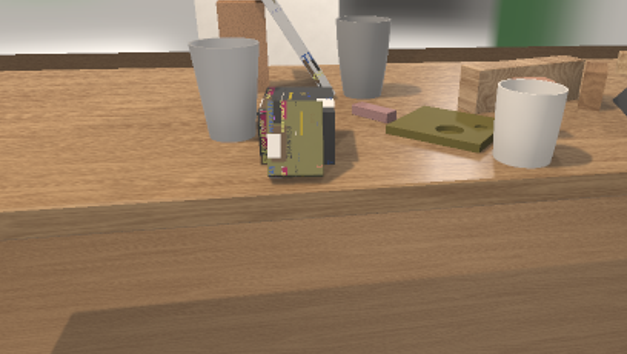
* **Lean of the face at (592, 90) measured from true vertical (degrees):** 0 degrees
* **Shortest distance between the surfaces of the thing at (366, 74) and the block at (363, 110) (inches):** 2.4 inches
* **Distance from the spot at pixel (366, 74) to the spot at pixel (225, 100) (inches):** 9.9 inches
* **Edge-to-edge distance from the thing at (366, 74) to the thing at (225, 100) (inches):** 6.8 inches
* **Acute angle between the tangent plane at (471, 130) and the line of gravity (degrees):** 90 degrees
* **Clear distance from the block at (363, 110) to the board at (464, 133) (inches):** 0.6 inches
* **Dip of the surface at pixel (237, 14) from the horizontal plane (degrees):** 90 degrees
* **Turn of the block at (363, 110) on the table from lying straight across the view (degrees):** 46 degrees
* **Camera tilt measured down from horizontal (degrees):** 24 degrees
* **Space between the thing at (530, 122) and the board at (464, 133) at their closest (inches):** 0.4 inches
